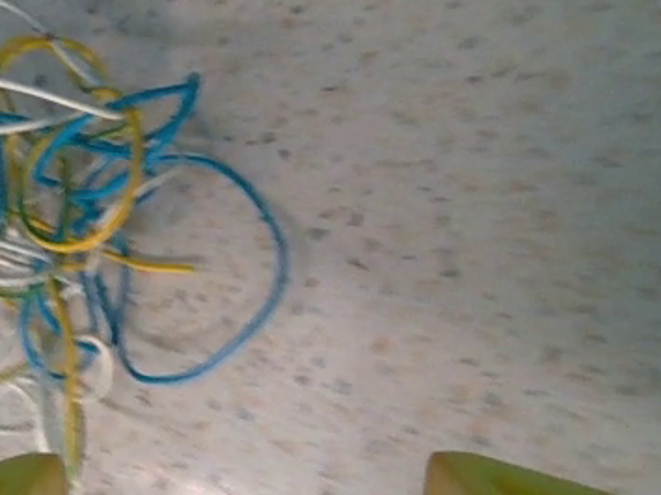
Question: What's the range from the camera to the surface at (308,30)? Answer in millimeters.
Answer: The surface at (308,30) sits 175 millimeters from the camera.

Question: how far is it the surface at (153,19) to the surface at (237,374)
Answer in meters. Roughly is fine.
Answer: The estimated distance from the surface at (237,374) to the surface at (153,19) is 0.10 meters.

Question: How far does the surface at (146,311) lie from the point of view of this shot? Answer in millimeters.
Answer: The distance between the lens and the surface at (146,311) is 190 millimeters.

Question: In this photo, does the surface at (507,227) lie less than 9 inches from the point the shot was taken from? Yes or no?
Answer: Yes

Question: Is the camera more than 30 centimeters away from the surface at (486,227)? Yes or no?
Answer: No

